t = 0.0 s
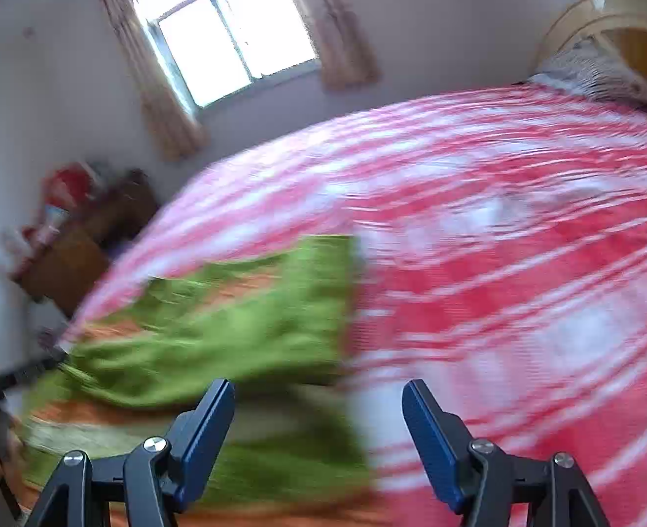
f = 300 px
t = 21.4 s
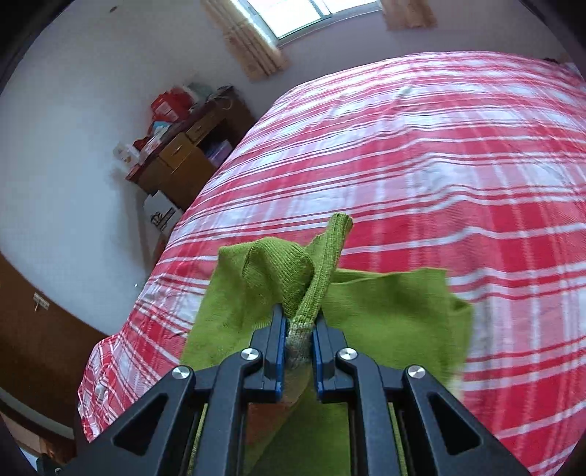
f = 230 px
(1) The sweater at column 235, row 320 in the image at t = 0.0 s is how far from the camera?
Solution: 9 in
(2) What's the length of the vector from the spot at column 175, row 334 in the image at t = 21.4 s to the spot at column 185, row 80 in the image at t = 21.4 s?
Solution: 101 in
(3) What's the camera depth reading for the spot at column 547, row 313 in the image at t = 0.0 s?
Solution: 6 in
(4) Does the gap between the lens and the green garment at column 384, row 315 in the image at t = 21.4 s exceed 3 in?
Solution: yes
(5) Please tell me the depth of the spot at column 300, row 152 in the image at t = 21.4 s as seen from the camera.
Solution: 15 in
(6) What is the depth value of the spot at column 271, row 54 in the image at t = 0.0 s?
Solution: 69 in
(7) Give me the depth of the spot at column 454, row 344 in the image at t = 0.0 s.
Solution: 7 in
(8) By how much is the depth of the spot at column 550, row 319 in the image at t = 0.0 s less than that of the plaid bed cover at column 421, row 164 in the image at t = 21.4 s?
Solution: 3 in
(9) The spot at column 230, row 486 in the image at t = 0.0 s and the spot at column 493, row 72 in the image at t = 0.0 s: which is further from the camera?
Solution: the spot at column 493, row 72 in the image at t = 0.0 s
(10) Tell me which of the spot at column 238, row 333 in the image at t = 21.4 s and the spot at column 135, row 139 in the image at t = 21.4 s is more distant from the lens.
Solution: the spot at column 135, row 139 in the image at t = 21.4 s
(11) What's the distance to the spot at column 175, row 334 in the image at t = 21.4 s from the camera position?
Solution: 11 in
